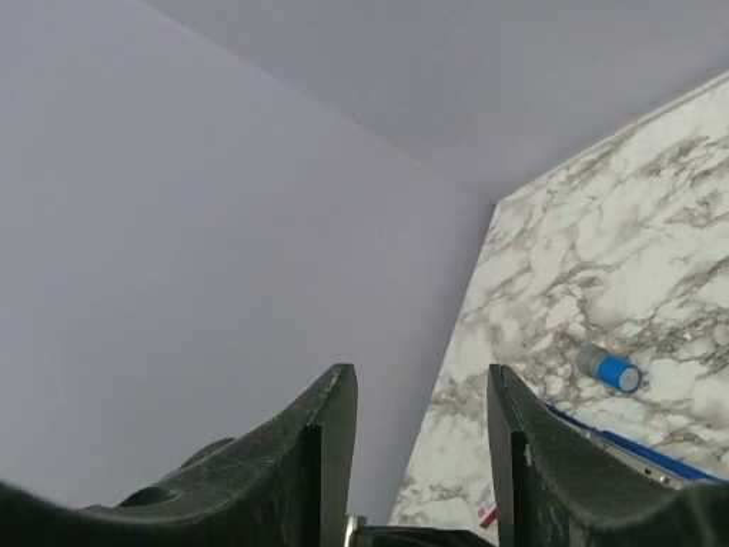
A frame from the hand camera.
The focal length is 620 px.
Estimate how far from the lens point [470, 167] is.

100 centimeters

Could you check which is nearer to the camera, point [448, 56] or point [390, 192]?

point [448, 56]

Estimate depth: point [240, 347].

87 centimeters

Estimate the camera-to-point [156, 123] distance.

89 centimeters

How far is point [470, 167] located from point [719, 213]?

50 centimeters

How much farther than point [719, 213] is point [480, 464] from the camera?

17 centimeters

